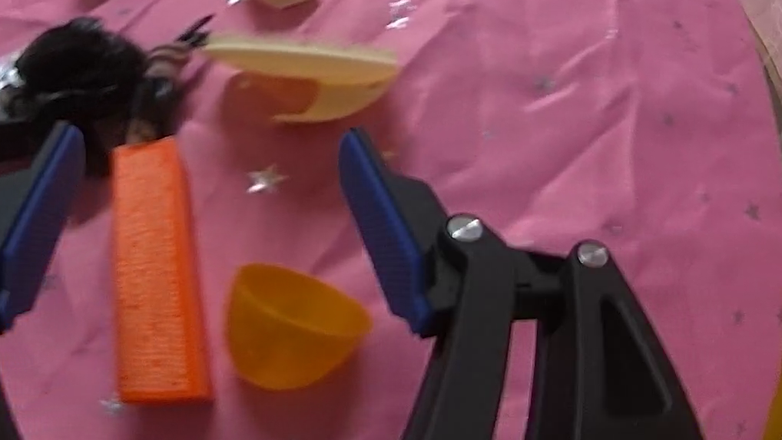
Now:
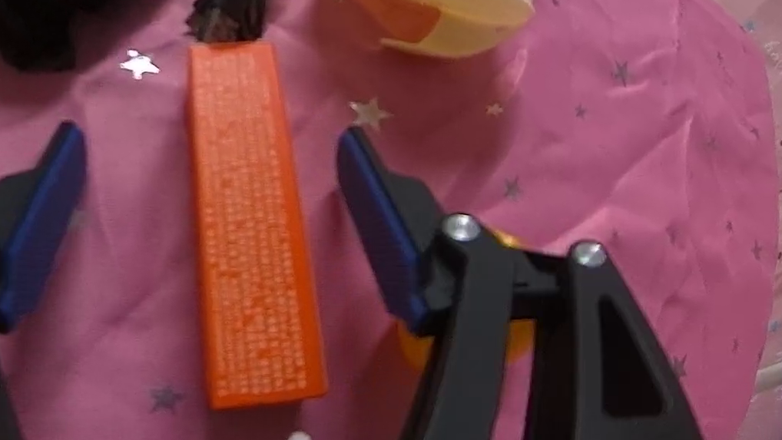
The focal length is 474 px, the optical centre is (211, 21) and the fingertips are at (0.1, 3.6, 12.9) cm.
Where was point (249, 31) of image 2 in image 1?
[165, 129]
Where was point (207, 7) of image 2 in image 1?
[127, 117]
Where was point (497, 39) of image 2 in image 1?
[375, 95]
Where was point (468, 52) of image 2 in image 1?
[349, 112]
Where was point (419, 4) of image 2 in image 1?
[302, 81]
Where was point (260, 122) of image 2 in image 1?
[161, 199]
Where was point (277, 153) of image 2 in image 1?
[172, 220]
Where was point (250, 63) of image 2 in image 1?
[156, 156]
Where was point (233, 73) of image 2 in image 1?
[144, 165]
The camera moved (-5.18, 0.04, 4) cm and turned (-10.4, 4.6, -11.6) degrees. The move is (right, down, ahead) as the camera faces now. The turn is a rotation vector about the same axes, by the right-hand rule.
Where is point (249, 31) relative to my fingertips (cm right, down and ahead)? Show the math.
In image 1: (165, 129)
Lens distortion: small
With the camera's turn undone = (165, 129) rotated by (10.4, -4.6, 11.6) degrees = (116, 27)
Shift in x = 116 - 249 = -133 px
Pixels from centre = 116 - 211 = -95 px
Depth = (focal length * move right - pixels from centre * move ahead) / shift = (474 * (-5.18) - (-95) * 4) / (-133) = (-2455.32 - (-380)) / (-133) = -2075.32 / (-133) = 15.6 cm
Right of the camera = (x - centre x) * depth / focal length = (249 - 211) * 15.6 / 474 = 1.3 cm
Down from the camera = (y - centre y) * depth / focal length = (31 - 21) * 15.6 / 474 = 0.3 cm
Offset = (right, down, depth) - fingertips = (1.3, 0.3, 15.6) - (0.1, 3.6, 12.9) = (1.2, -3.3, 2.7) cm
Between the fingers? no
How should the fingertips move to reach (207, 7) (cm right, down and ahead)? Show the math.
In image 1: (127, 117)
Lens distortion: small
With the camera's turn undone = (127, 117) rotated by (10.4, -4.6, 11.6) degrees = (80, 9)
Shift in x = 80 - 207 = -127 px
Pixels from centre = 80 - 211 = -131 px
Depth = (focal length * move right - pixels from centre * move ahead) / shift = (474 * (-5.18) - (-131) * 4) / (-127) = (-2455.32 - (-524)) / (-127) = -1931.32 / (-127) = 15.2 cm
Right of the camera = (x - centre x) * depth / focal length = (207 - 211) * 15.2 / 474 = -0.1 cm
Down from the camera = (y - centre y) * depth / focal length = (7 - 21) * 15.2 / 474 = -0.4 cm
Offset = (right, down, depth) - fingertips = (-0.1, -0.4, 15.2) - (0.1, 3.6, 12.9) = (-0.2, -4.0, 2.3) cm
Between the fingers? no
